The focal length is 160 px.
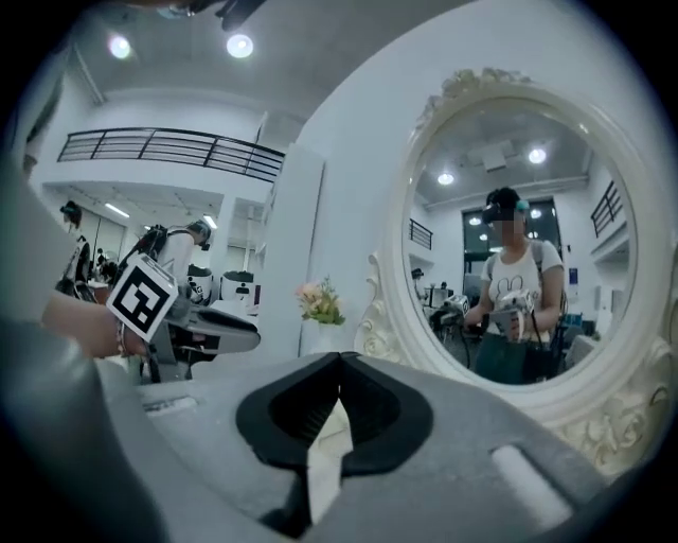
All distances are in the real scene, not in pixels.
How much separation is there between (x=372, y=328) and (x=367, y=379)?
337 millimetres

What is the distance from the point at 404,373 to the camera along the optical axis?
0.075 m

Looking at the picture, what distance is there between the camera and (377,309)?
14.74 inches

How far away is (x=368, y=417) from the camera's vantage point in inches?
2.77

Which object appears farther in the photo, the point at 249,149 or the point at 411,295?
the point at 249,149

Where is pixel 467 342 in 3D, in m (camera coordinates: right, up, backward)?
(0.238, -0.134, -0.237)

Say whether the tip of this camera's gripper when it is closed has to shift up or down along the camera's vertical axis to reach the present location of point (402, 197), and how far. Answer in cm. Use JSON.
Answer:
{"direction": "up", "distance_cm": 24.0}

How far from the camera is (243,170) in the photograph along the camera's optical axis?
2576 millimetres

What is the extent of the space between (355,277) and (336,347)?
0.761 ft

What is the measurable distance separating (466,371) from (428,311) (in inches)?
5.62

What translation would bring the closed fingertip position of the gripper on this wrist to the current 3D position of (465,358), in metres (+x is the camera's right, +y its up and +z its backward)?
(0.243, -0.113, -0.126)

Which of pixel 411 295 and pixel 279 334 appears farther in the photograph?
pixel 279 334

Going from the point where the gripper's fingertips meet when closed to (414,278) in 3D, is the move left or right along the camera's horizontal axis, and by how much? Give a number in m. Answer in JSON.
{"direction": "right", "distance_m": 0.178}

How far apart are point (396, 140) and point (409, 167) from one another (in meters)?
0.169

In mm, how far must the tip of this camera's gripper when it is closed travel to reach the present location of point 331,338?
401

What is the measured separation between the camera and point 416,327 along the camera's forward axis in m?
0.292

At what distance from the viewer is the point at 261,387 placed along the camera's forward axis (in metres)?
0.058

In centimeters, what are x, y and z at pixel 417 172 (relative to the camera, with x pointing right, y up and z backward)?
(20.1, 25.5, -35.2)

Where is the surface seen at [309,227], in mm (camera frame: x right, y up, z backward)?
(-178, 251, -901)

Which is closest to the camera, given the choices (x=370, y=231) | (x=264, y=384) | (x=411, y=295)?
(x=264, y=384)

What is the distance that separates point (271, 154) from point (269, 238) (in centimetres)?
330.5

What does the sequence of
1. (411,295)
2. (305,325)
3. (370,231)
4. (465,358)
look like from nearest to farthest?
(465,358) → (411,295) → (370,231) → (305,325)

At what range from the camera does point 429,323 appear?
30.3 centimetres

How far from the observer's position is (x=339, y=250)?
0.628 m

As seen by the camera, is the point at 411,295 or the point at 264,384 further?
the point at 411,295

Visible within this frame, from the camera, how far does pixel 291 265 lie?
2.769ft

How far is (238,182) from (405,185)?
3223 millimetres
